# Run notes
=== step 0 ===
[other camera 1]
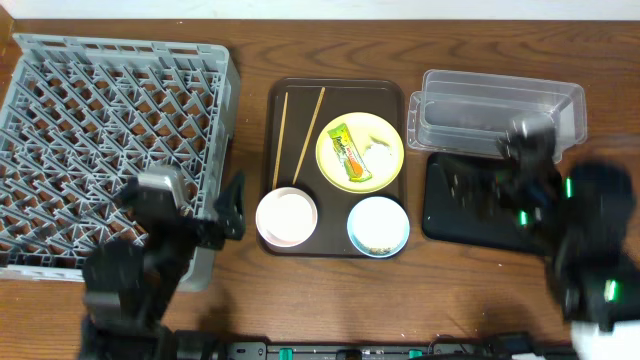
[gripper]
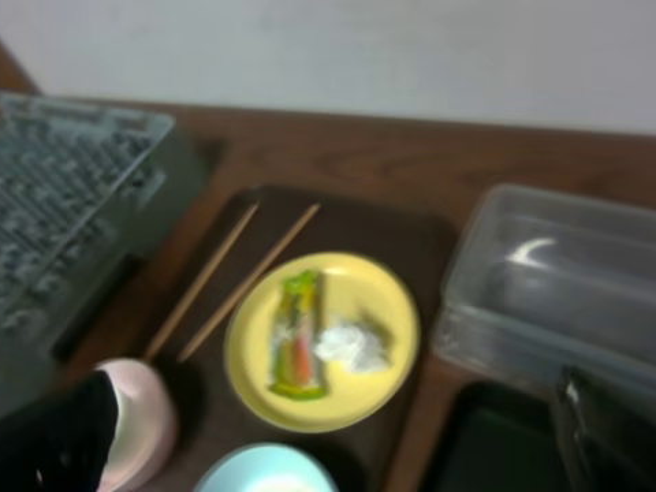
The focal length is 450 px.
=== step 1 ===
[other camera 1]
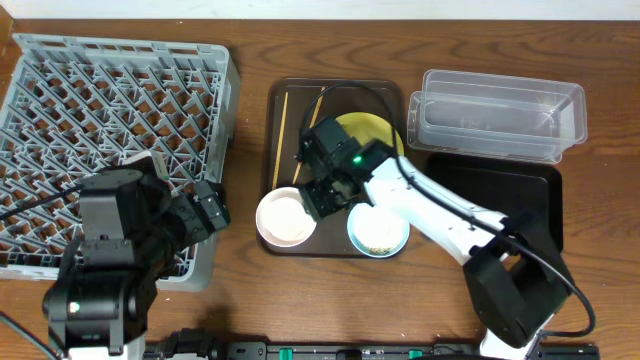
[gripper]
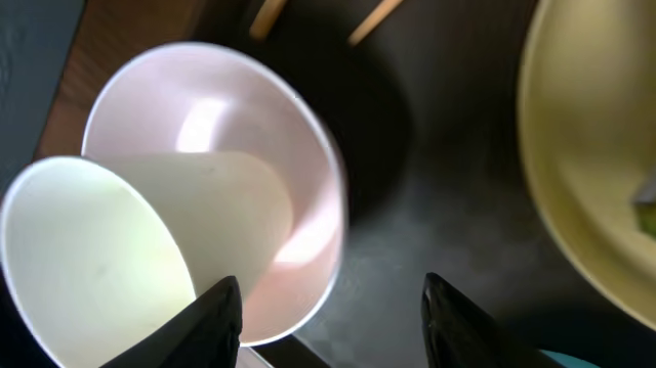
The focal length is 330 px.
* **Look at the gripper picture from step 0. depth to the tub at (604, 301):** 39.7 centimetres
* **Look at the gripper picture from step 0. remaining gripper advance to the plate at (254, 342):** 30.0 centimetres
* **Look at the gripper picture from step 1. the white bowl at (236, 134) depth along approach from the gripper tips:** 8.3 centimetres
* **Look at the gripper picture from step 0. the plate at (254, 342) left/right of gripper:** Left
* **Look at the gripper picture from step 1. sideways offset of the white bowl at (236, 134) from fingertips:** 4.3 centimetres to the left
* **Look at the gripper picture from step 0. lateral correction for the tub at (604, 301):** 25.0 centimetres to the right
